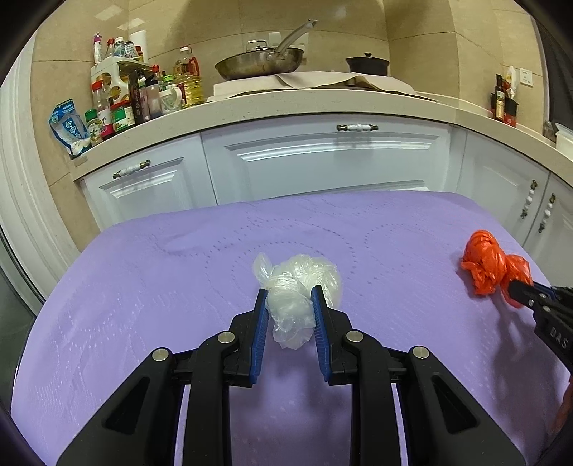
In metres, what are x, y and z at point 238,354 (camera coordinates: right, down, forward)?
(-0.019, 0.042, 0.072)

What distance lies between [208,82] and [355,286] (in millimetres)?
862

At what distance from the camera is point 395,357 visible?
0.069m

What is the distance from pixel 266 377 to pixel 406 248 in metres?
0.198

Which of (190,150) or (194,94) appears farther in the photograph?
(194,94)

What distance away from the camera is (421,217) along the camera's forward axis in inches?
10.76

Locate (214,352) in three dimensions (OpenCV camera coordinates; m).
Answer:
(-0.027, 0.039, 0.067)

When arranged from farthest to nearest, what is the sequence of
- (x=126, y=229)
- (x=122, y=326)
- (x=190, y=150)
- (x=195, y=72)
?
(x=195, y=72) → (x=190, y=150) → (x=126, y=229) → (x=122, y=326)

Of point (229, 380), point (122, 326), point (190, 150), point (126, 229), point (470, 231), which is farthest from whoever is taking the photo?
point (190, 150)

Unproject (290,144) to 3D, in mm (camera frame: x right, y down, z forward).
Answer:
(3, -241, 515)

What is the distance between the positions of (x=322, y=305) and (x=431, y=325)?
0.402ft

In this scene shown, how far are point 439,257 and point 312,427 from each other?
8.48 inches

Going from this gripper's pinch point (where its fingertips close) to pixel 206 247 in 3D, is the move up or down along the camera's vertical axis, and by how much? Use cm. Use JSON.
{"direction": "up", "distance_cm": 2.6}

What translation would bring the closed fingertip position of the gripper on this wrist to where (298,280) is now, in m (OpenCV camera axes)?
(0.005, -0.011, 0.001)

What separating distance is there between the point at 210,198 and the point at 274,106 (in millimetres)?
286

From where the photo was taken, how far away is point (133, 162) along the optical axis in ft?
1.401

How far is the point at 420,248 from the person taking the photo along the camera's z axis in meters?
0.225

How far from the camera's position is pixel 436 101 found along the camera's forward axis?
499mm

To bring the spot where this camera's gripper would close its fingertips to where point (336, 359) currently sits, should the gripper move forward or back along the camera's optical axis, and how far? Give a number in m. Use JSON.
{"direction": "back", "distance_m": 0.062}

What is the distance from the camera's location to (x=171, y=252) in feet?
0.851

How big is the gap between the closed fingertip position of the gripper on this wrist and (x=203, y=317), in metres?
0.099

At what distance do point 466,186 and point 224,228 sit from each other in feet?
2.577

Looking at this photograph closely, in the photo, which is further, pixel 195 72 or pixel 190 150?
pixel 195 72

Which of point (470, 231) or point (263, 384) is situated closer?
point (263, 384)

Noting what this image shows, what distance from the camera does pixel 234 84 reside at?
0.523 metres

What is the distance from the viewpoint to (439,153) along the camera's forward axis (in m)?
0.596

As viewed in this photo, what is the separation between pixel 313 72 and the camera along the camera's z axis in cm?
50.8
